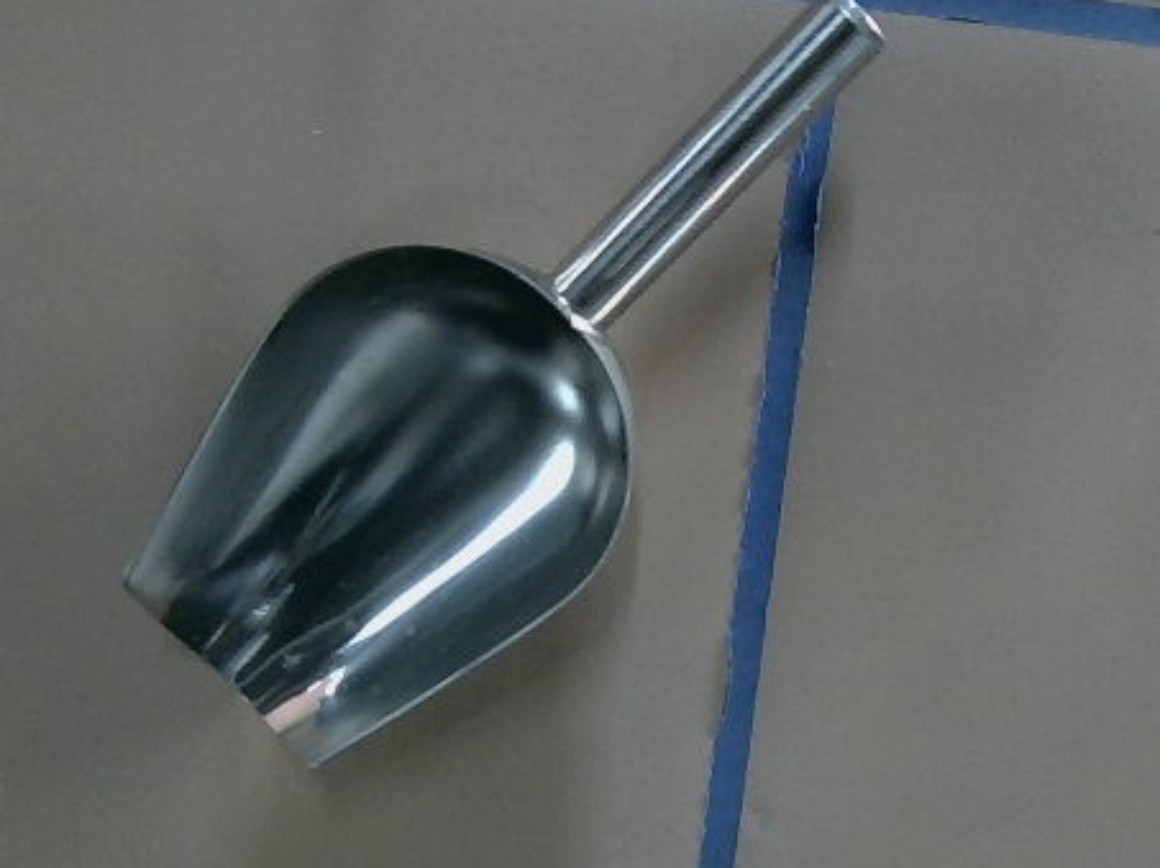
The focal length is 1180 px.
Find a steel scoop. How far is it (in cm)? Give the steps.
Position in the image: (405, 477)
Edges: (217, 672), (857, 3)
Size in the image = sqrt((857 - 217)^2 + (672 - 3)^2) = 926 px
Physical size: about 23.7 cm
Distance from the camera = focal length * physical size / size in the image = 1180 * 23.7 / 926 = 30.2 cm
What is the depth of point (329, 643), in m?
0.306
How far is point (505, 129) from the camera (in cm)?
32.1
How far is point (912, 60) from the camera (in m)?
0.319
